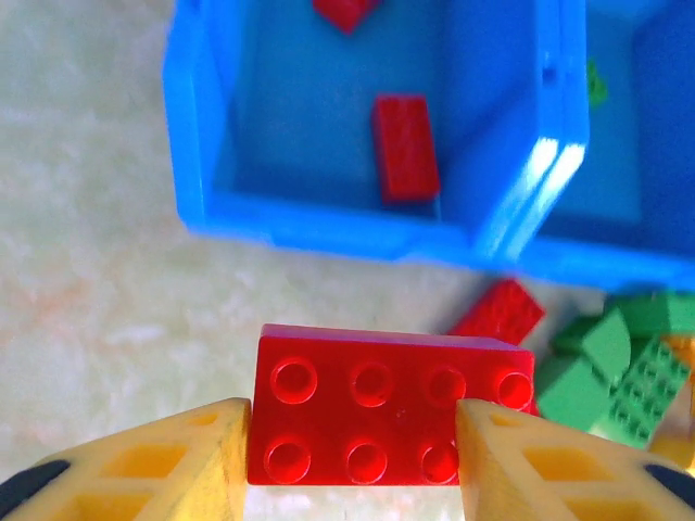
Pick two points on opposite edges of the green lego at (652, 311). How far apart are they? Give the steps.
Actual span ≈ 2.3 cm
Endpoints: (652, 294), (654, 334)
Apparent span = √((654 − 652)² + (334 − 294)²) = 40 px
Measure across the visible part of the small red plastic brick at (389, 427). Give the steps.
Actual span ≈ 3.2 cm
Endpoints: (386, 484), (396, 334)
Apparent span = √((396 − 386)² + (484 − 334)²) = 150 px
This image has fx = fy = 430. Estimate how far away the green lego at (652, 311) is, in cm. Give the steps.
Depth = focal length × actual span ÷ apparent span = 430 × 2.3 ÷ 40 = 24.7 cm
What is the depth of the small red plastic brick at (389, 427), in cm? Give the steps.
Depth = focal length × actual span ÷ apparent span = 430 × 3.2 ÷ 150 = 9.2 cm
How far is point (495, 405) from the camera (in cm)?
8.5
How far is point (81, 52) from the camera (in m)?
0.257
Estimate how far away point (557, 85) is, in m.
0.172
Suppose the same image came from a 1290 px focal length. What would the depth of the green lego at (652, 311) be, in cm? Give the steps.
Depth = focal length × actual span ÷ apparent span = 1290 × 2.3 ÷ 40 = 74.2 cm
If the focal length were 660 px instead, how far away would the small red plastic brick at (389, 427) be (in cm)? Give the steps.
Depth = focal length × actual span ÷ apparent span = 660 × 3.2 ÷ 150 = 14.1 cm
